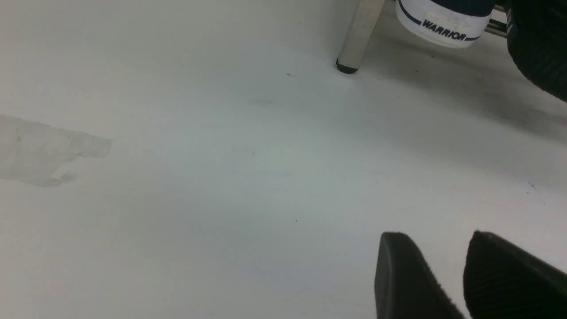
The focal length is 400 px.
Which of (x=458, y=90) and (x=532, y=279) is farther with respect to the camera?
(x=458, y=90)

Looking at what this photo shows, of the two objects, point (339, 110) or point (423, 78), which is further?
point (423, 78)

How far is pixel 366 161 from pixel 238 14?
0.680 feet

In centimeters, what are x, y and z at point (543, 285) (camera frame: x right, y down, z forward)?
(5.8, 2.7, 9.0)

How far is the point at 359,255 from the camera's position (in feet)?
0.79

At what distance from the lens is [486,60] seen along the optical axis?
0.47m

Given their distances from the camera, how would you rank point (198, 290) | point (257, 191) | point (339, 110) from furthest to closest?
point (339, 110) → point (257, 191) → point (198, 290)

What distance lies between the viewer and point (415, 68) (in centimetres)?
41.4

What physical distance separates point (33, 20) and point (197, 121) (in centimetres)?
16.1

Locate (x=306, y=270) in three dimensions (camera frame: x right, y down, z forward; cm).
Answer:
(1.2, 6.0, 22.6)

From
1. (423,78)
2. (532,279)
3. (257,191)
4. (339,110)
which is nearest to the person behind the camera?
(532,279)

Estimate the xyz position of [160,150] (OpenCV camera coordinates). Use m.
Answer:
(-0.080, -0.009, 0.258)

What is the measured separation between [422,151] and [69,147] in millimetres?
254

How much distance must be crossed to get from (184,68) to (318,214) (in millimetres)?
162

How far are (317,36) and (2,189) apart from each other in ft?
0.99

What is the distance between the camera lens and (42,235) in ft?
0.67

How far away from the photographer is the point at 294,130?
11.93 inches

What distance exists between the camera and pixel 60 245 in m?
0.20

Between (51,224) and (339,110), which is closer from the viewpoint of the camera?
(51,224)

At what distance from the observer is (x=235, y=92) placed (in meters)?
0.32

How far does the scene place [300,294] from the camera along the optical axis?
215 mm

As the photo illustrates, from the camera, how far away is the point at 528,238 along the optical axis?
0.29m

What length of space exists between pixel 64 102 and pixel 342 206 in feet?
0.64
